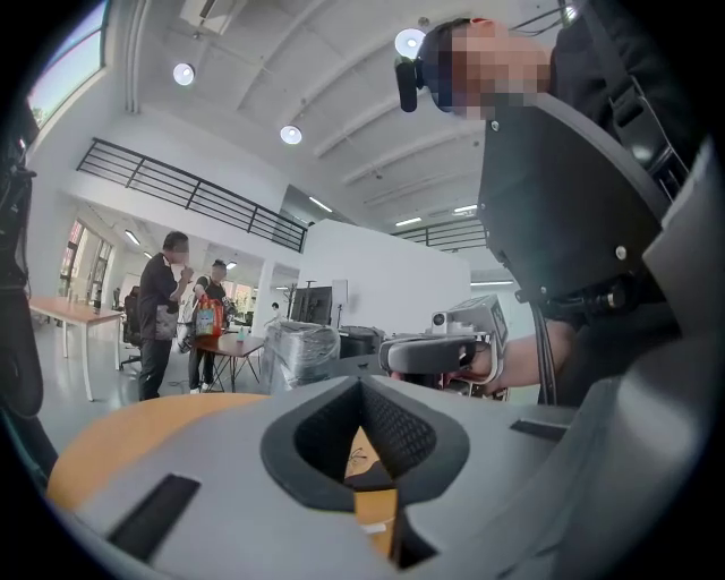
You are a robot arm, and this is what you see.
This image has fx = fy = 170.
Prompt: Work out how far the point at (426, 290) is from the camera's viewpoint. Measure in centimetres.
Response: Depth: 291.0 centimetres.

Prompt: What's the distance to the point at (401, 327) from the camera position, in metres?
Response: Around 3.048 metres.

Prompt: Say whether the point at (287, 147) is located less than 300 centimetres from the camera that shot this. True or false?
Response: false

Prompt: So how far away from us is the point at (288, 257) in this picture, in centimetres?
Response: Estimated at 545.5 centimetres.

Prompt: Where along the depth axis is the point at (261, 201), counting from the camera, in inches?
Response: Depth: 191.4 inches.

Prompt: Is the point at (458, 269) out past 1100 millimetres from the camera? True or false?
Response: true

